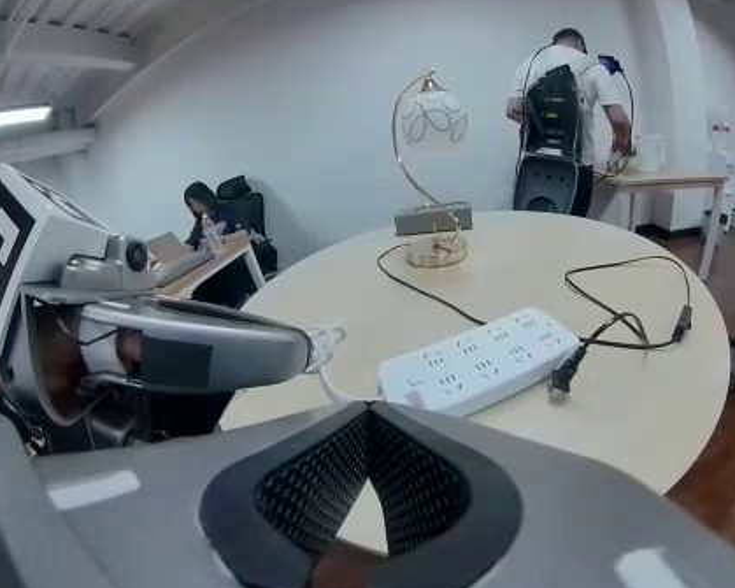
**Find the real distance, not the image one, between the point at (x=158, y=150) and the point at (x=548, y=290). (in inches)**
118.0 in

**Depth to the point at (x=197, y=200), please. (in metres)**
1.436 m

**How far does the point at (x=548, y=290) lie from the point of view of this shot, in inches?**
14.7 in

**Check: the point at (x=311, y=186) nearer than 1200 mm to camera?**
no

